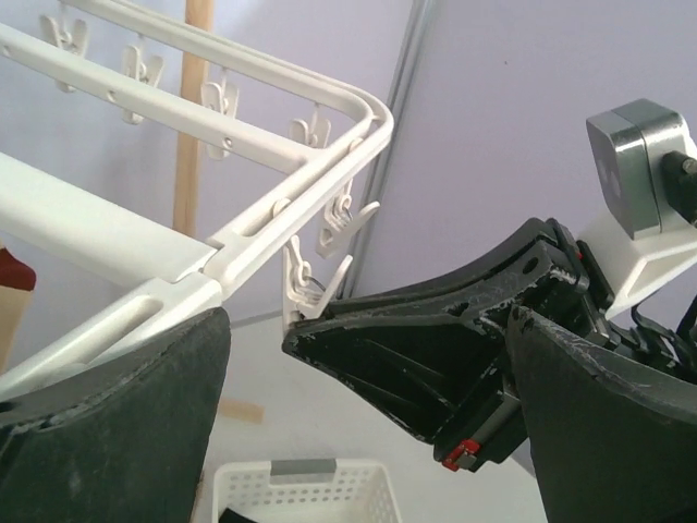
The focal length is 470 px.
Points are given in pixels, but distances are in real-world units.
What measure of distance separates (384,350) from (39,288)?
2.049 ft

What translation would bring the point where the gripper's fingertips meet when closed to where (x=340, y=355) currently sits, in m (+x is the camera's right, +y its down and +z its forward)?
(-0.010, 0.024, 0.064)

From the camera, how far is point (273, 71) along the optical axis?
0.274 m

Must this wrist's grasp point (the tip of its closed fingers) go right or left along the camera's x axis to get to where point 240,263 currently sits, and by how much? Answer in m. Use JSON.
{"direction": "left", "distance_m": 0.041}

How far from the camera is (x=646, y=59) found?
1.937 ft

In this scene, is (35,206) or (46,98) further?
(46,98)

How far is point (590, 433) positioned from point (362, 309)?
0.132 m

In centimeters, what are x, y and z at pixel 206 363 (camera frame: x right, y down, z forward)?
(-3.9, 2.8, 13.1)

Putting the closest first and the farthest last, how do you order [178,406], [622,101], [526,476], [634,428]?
[634,428] < [178,406] < [622,101] < [526,476]

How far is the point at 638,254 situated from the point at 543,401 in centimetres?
8.0

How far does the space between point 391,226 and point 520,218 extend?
29.0 centimetres

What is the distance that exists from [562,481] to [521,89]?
28.78 inches

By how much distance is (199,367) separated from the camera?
0.413ft

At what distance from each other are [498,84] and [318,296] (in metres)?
0.665

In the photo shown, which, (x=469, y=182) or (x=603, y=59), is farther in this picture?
(x=469, y=182)

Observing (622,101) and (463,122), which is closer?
(622,101)

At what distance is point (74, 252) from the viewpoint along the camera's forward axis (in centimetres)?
15.8

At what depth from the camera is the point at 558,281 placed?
16.7 cm

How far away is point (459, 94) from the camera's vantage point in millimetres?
807

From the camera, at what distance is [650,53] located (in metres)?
0.586

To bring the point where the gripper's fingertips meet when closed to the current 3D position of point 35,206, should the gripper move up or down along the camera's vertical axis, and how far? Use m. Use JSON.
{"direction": "up", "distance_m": 0.037}

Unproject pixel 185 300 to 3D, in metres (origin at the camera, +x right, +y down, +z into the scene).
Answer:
(-0.049, 0.012, 0.144)

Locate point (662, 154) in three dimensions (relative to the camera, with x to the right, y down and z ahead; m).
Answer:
(0.106, -0.036, 0.151)

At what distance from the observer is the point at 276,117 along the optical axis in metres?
0.758

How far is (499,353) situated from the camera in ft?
0.601

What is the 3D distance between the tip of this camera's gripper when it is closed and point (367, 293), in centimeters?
91.8

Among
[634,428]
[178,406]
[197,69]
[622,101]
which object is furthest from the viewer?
[622,101]
